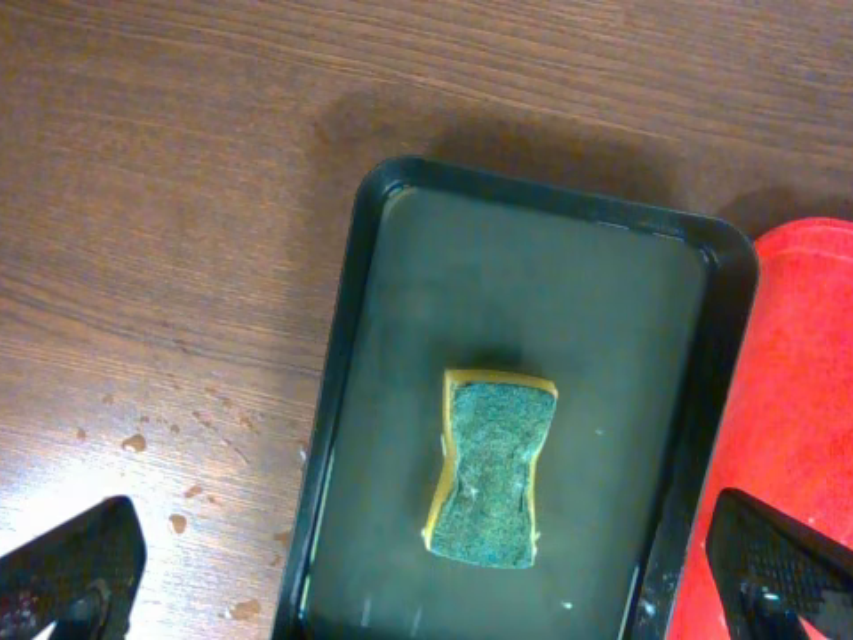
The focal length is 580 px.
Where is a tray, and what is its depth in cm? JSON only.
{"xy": [580, 290], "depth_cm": 30.4}
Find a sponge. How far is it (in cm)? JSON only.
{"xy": [477, 532], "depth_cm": 28.8}
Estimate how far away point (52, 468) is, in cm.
32.6
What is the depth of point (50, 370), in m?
0.323
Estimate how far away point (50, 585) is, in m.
0.073
